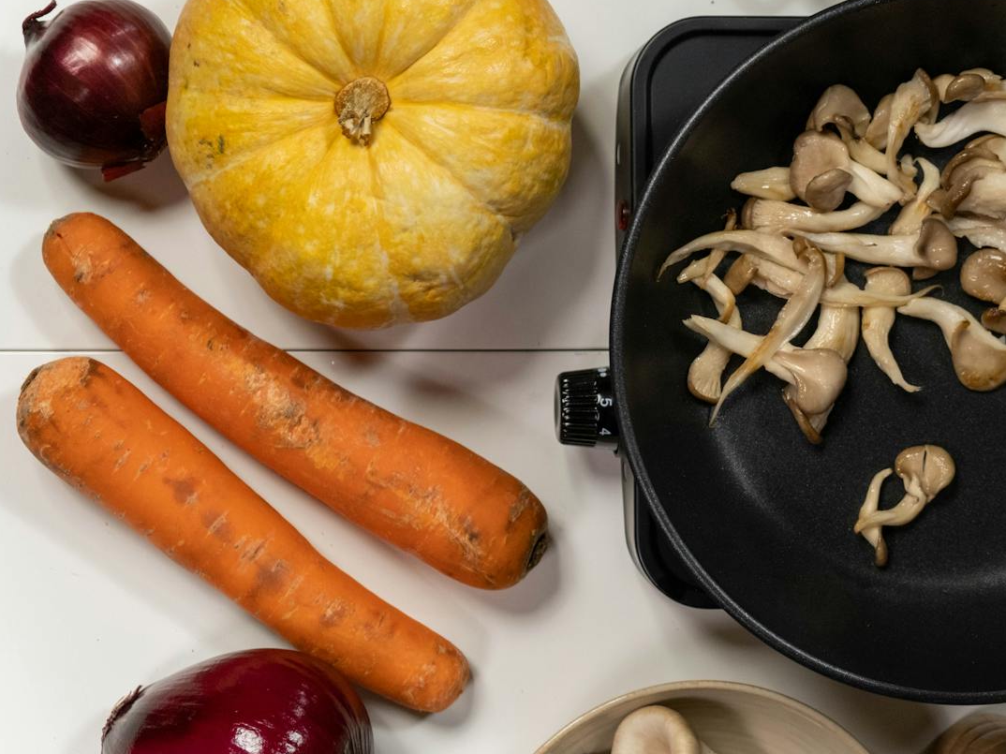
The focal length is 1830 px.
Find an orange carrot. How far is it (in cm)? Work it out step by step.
Position in the image: (303, 416)
Endpoints: (42, 240), (528, 569)
Size in the image = √((528 − 42)² + (569 − 240)²) = 587 px
Actual size ≈ 24.8 cm
Distance = focal length × actual size ÷ size in the image = 1830 × 24.8 ÷ 587 = 77.3 cm
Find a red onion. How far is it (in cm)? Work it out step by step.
Position in the image: (95, 84)
Endpoints: (86, 0), (107, 180)
Size in the image = √((107 − 86)² + (180 − 0)²) = 181 px
Actual size ≈ 7.4 cm
Distance = focal length × actual size ÷ size in the image = 1830 × 7.4 ÷ 181 = 74.8 cm
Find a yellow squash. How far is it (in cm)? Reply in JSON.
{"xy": [368, 107], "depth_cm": 68.8}
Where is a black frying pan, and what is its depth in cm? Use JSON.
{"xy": [1000, 502], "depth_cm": 75.3}
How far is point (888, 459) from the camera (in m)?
0.752
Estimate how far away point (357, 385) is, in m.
0.790
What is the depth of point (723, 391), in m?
0.744
